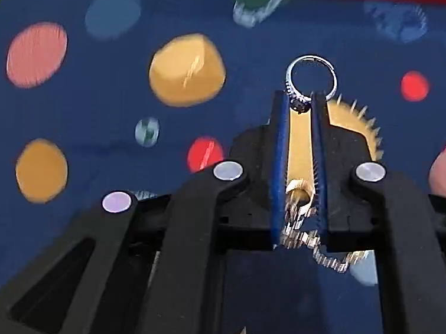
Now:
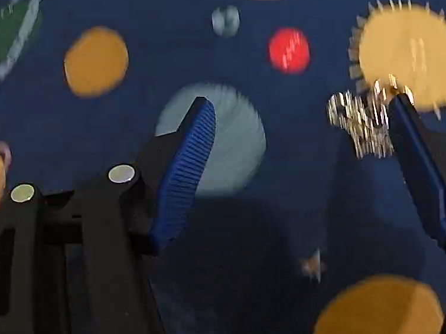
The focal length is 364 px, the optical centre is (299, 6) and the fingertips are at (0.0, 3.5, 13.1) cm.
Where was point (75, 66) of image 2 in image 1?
[25, 175]
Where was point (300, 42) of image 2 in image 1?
[215, 150]
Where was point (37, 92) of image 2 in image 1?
out of view
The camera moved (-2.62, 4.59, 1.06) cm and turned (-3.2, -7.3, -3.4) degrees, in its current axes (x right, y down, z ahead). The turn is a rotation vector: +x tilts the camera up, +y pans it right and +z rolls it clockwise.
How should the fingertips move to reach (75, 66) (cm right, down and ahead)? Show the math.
Match in image 1: (25, 175)
Lens distortion: too large to triangulate
Estimated depth ≈ 15.4 cm
Right of the camera ≈ -11.1 cm
Down from the camera ≈ 3.0 cm
From the fingertips = (right, down, depth) - fingertips = (-11.1, 3.0, 15.4) - (0.0, 3.5, 13.1) = (-11.1, -0.5, 2.3) cm
Between the fingers? no
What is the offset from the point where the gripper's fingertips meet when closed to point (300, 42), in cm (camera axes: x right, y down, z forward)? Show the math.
Match in image 1: (215, 150)
Lens distortion: too large to triangulate
Estimated depth ≈ 17.9 cm
Right of the camera = (x - centre x) × depth / focal length = (300 - 299) × 17.9 / 364 = 0.0 cm
Down from the camera = (y - centre y) × depth / focal length = (42 - 6) × 17.9 / 364 = 1.8 cm
From the fingertips = (right, down, depth) - fingertips = (0.0, 1.8, 17.9) - (0.0, 3.5, 13.1) = (0.0, -1.7, 4.8) cm
Between the fingers? no
